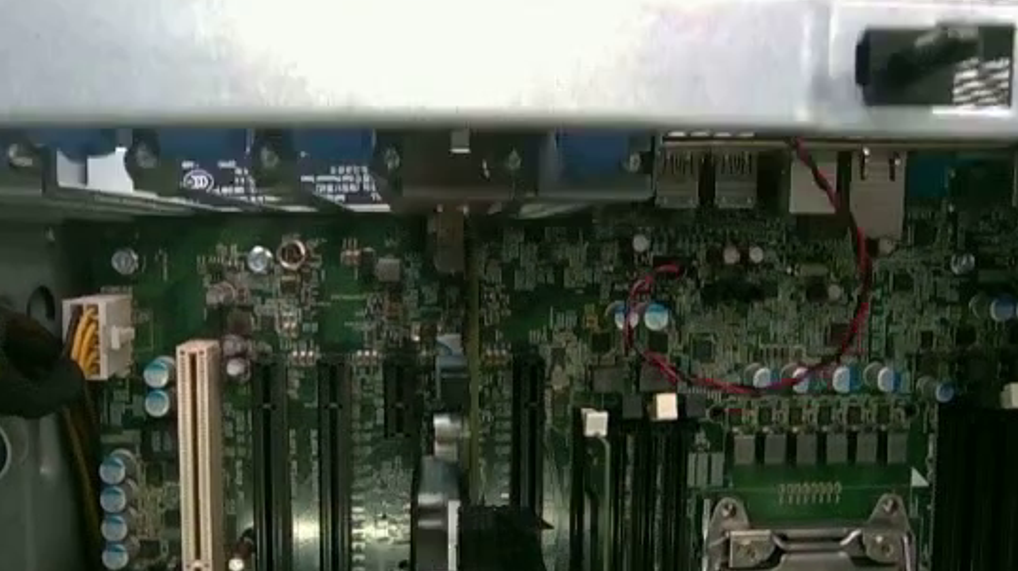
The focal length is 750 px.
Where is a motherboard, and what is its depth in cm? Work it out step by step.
Location: (483, 343)
Opposite edges: (101, 412), (943, 412)
Apparent size = 943 - 101 = 842 px
Real size ~ 27.4 cm
Distance = focal length * real size / apparent size = 750 * 27.4 / 842 = 24.4 cm
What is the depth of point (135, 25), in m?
0.081
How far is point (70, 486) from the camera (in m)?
0.228
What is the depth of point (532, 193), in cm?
12.7
